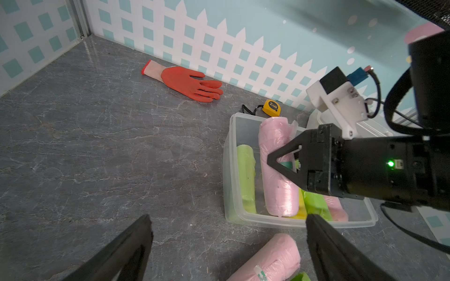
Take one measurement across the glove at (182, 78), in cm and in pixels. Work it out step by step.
True size: about 22.4 cm
Edge pixels: (148, 61), (219, 97)
Size in the image = sqrt((219 - 148)^2 + (97 - 61)^2) = 80 px
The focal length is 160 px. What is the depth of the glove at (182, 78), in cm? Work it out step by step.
Depth = focal length * true size / size in the image = 160 * 22.4 / 80 = 44.8 cm
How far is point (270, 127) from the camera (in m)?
0.25
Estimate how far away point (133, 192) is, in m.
0.27
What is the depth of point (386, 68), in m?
0.53
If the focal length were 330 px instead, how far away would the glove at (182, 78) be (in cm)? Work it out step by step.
Depth = focal length * true size / size in the image = 330 * 22.4 / 80 = 92.4 cm
